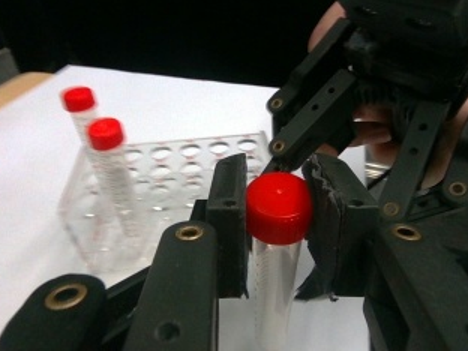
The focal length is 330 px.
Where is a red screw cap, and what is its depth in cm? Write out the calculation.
Pixel: (78, 99)
Edge pixels: (63, 103), (92, 95)
Apparent size = √((92 − 63)² + (103 − 95)²) = 30 px
Actual size ≈ 2.0 cm
Depth = focal length × actual size / apparent size = 330 × 2.0 / 30 = 22.0 cm
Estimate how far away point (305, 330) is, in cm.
22.8
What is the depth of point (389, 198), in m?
0.12
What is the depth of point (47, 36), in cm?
126.1
